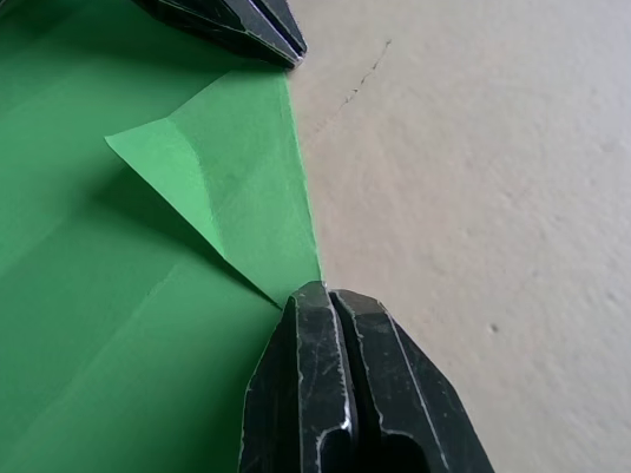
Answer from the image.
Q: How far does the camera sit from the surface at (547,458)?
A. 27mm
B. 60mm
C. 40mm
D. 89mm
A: D
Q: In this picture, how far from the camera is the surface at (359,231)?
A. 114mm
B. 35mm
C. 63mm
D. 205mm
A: A
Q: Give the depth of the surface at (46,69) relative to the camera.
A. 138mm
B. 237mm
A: A
